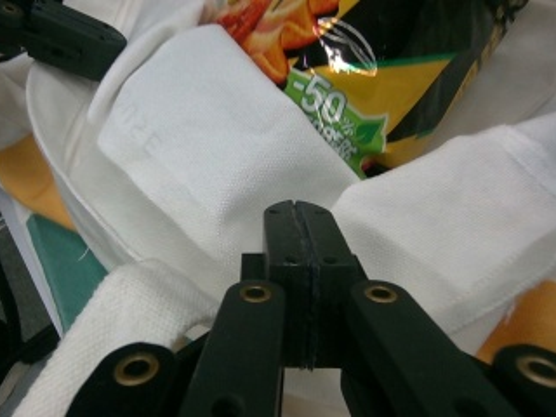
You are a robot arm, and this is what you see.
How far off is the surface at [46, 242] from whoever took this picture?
Roughly 19.9cm
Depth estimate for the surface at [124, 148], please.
Roughly 12.6cm
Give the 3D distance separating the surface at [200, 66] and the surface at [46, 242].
Roughly 13.2cm
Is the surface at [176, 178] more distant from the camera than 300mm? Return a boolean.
False
